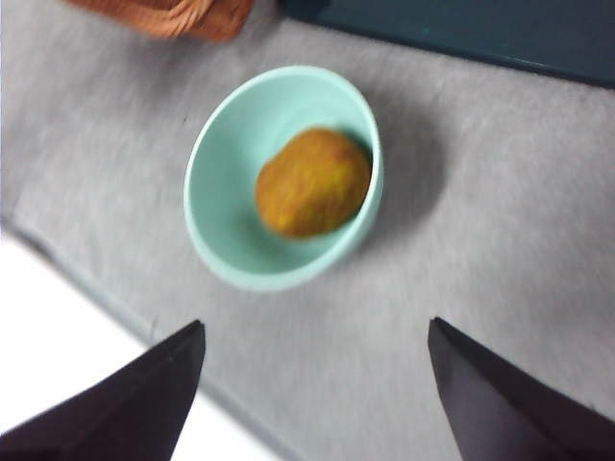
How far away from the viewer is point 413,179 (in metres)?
0.26

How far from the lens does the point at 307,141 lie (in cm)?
24.4

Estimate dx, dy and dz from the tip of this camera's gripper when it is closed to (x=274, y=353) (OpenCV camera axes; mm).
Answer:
(-27, 49, 150)

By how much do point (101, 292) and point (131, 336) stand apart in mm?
49

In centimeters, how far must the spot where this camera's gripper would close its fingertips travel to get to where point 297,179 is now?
12.9

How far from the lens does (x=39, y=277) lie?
0.39m

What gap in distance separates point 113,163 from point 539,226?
0.33 meters

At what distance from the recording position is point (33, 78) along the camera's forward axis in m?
0.45

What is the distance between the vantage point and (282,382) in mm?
267

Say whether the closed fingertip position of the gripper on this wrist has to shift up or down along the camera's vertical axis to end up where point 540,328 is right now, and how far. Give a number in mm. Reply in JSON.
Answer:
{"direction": "down", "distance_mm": 19}

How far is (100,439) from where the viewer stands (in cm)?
7.4

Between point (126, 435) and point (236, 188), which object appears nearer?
point (126, 435)

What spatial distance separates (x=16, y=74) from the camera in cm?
46.8

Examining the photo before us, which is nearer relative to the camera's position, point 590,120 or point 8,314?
point 590,120

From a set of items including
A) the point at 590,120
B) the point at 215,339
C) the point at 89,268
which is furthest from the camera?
the point at 89,268

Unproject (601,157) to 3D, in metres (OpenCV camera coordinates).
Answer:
(0.143, -0.036, 0.218)

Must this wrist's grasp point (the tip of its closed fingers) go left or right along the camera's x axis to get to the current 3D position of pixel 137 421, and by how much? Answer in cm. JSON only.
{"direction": "left", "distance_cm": 3.6}

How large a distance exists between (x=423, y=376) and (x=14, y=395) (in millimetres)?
349

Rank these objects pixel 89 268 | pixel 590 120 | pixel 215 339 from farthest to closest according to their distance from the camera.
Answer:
1. pixel 89 268
2. pixel 215 339
3. pixel 590 120

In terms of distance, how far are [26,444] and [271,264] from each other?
0.624 feet

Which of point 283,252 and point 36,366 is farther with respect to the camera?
point 36,366

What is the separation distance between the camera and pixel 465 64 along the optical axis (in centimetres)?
25.7

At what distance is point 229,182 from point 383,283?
0.12m

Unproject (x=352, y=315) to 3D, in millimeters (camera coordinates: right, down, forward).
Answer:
(22, 51, 257)

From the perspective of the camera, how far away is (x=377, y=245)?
25.9 centimetres

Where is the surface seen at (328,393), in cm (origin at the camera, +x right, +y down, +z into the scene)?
(0.8, 9.6, 25.3)

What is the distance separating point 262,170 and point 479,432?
19.5cm
